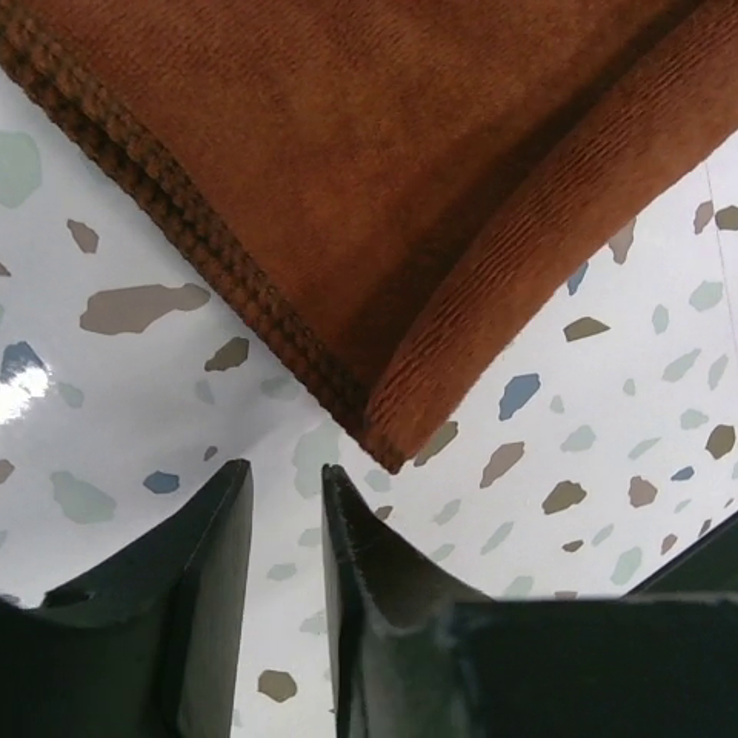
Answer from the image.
Q1. How far off are the gripper fingertips from the rust towel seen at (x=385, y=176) (inches)?
A1. 3.0 inches.

